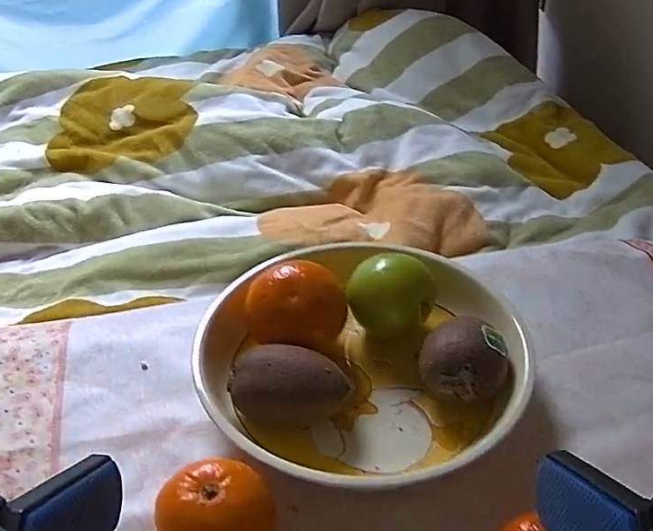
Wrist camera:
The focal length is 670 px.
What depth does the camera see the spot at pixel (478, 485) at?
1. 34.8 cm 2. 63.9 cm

1

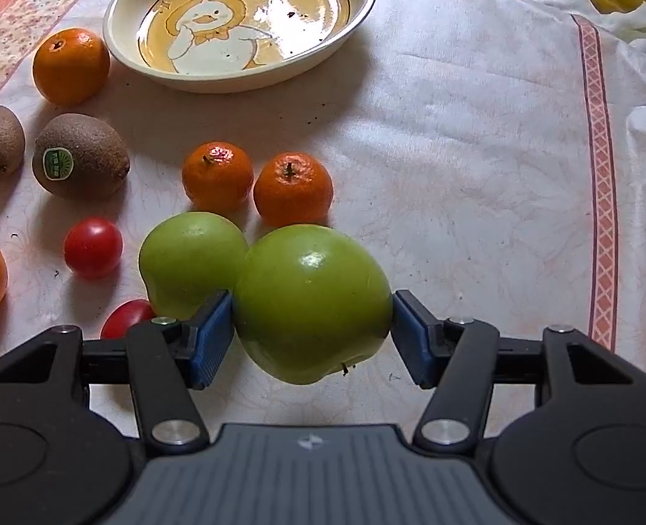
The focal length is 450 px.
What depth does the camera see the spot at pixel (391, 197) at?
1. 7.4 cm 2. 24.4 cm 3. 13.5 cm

2

